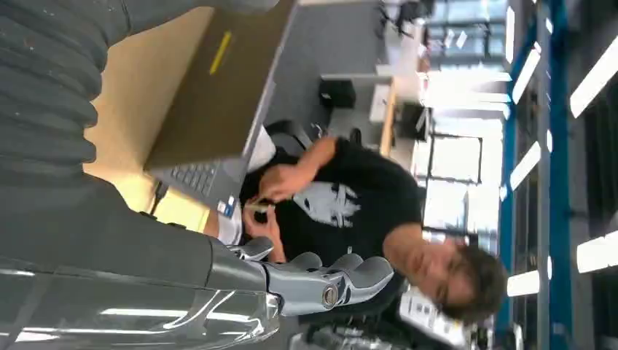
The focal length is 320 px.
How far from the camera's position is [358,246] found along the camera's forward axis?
842 mm

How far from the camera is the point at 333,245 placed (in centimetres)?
85.4

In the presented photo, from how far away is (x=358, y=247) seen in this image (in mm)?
841

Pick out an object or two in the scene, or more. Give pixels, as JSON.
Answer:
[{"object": "card", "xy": [256, 207]}]
